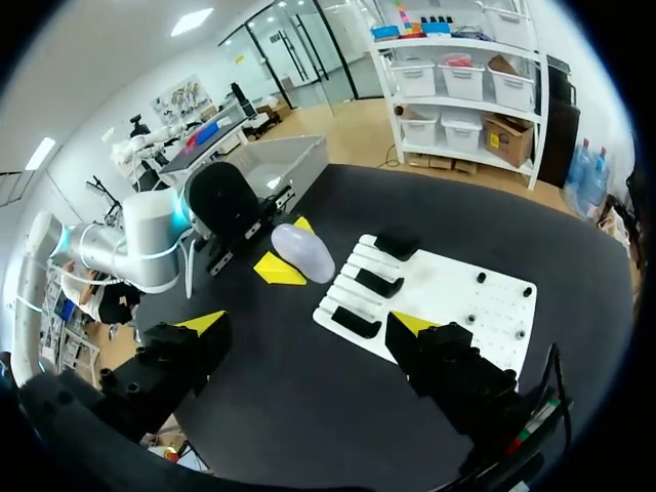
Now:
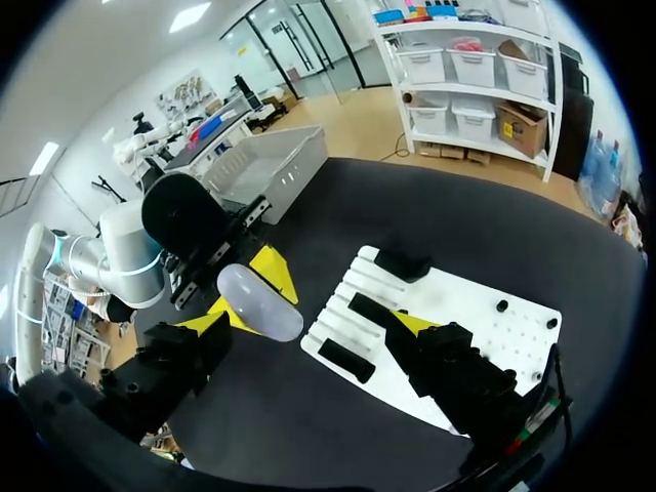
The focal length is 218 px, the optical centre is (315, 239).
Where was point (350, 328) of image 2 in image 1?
[355, 300]
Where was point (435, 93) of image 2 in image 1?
[425, 106]
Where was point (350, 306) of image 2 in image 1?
[356, 280]
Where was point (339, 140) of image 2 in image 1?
[334, 150]
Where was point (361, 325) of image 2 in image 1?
[365, 297]
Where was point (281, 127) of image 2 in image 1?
[275, 136]
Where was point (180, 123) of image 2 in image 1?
[180, 127]
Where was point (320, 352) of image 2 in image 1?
[332, 318]
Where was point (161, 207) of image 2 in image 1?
[206, 188]
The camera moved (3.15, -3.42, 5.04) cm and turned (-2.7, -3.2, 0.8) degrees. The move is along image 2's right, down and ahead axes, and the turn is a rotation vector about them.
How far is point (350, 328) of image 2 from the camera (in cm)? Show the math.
Same point in image 1: (355, 300)
Lens distortion: too large to triangulate
Depth by eye ≈ 23.0 cm
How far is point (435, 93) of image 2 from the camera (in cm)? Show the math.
Same point in image 1: (425, 106)
Lens distortion: too large to triangulate
Depth by eye ≈ 112.7 cm
